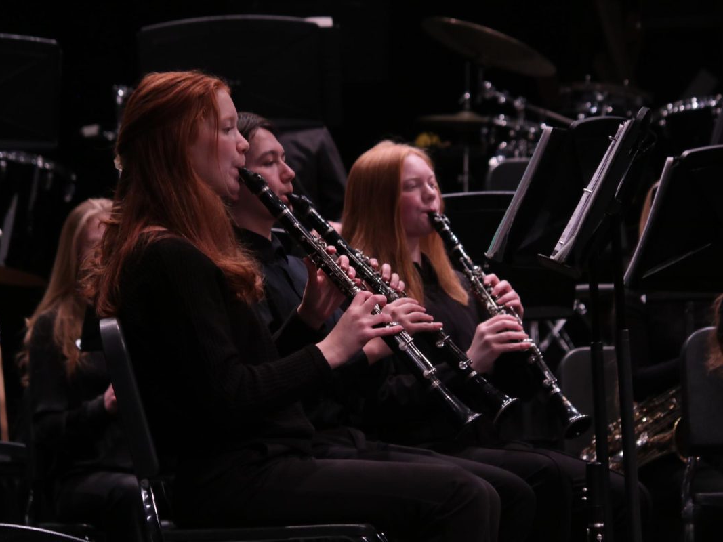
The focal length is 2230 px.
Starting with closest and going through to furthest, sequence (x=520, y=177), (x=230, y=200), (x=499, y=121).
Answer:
1. (x=230, y=200)
2. (x=520, y=177)
3. (x=499, y=121)

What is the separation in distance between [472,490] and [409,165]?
257 cm

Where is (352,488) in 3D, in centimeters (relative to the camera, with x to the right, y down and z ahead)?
(-2, 41, 416)

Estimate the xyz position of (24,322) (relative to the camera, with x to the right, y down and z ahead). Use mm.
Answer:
(-1784, 274, 11780)

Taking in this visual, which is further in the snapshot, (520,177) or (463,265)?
(520,177)

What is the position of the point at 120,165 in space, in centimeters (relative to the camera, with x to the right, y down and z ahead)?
(-51, -22, 468)

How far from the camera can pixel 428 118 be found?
1235 cm

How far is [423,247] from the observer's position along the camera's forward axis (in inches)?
270

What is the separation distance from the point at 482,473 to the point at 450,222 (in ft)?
5.20

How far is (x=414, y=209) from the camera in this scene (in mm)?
6613

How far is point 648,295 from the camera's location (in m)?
7.00

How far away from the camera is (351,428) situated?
5.45 metres

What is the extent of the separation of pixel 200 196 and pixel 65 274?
2.72 metres

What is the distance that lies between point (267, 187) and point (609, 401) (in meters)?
2.65

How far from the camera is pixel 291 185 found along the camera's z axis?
229 inches

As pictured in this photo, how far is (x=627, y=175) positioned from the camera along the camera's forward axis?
15.5ft

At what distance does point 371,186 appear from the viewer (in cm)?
668

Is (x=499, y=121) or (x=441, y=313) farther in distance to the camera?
(x=499, y=121)

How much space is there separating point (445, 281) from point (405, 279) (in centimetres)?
25

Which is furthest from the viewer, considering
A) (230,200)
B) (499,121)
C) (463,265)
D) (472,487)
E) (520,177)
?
(499,121)

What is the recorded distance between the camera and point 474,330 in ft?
21.2

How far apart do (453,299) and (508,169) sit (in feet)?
7.14
